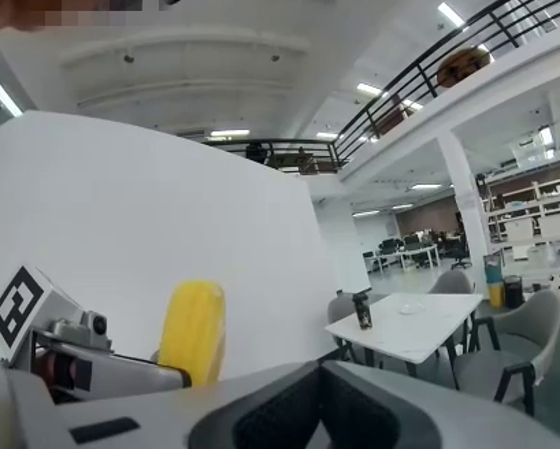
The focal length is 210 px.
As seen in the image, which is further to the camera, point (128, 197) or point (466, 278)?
point (128, 197)

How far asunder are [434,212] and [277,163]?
17.697ft

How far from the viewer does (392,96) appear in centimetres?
314.2

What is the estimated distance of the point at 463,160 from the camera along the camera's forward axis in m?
2.054

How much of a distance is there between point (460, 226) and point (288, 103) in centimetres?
657.6

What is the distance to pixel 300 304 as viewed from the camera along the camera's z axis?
186.4cm

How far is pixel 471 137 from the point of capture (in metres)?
2.625

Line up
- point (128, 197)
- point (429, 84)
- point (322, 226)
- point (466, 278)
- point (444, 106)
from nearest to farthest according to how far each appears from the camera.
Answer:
1. point (466, 278)
2. point (128, 197)
3. point (444, 106)
4. point (429, 84)
5. point (322, 226)

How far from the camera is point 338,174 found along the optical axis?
4.354 metres

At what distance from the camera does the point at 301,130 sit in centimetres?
615.2

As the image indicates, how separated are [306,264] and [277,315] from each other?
1.897ft

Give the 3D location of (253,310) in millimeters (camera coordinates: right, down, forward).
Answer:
(-239, 721, 1688)

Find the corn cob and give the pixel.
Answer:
(192, 334)

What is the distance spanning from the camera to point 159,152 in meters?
1.835

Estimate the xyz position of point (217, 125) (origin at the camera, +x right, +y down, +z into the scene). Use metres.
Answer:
(-2.091, -3.250, 6.716)

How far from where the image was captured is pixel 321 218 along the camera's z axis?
5.459m

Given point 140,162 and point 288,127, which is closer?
point 140,162

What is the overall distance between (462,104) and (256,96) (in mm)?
5487
